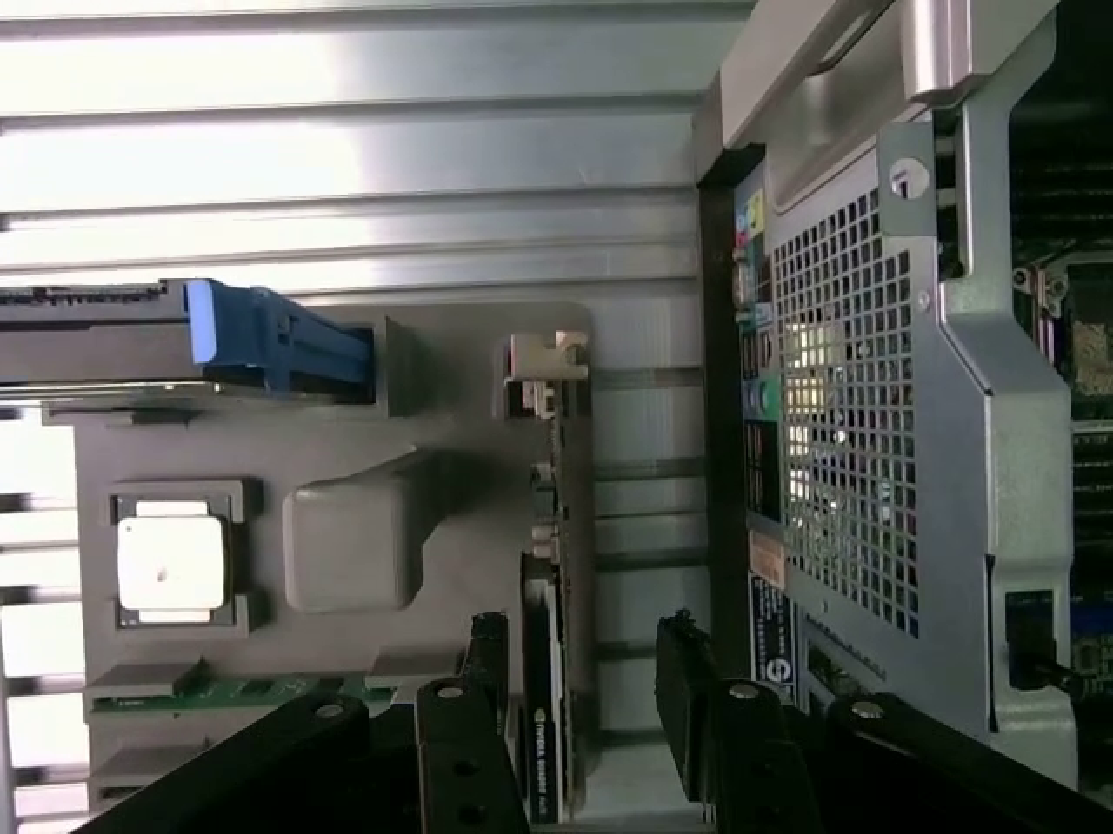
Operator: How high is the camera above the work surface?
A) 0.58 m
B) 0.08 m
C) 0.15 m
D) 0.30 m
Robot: D) 0.30 m
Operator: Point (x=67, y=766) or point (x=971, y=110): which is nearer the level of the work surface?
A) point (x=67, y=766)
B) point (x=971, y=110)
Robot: A) point (x=67, y=766)
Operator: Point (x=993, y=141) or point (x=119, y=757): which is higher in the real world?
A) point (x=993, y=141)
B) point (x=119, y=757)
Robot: A) point (x=993, y=141)
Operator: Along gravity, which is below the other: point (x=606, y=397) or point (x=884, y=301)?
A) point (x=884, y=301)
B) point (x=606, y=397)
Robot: B) point (x=606, y=397)
